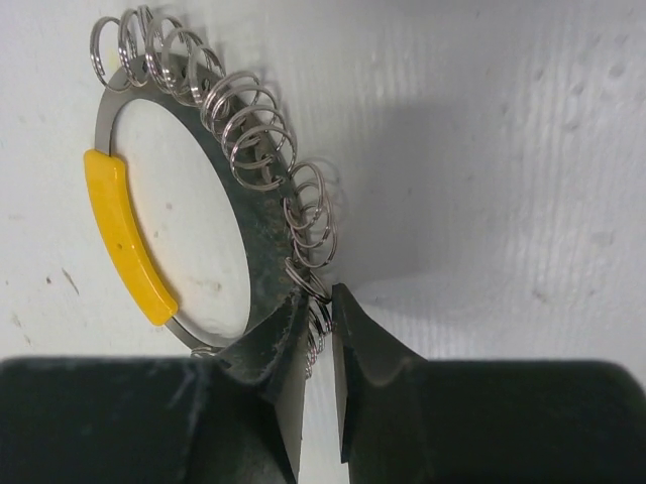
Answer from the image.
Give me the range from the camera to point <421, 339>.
15.0 cm
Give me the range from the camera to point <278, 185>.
13.6 cm
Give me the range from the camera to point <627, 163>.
10.6 cm
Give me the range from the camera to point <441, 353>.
15.0 cm
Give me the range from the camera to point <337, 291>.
13.2 cm
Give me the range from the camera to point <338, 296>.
12.6 cm
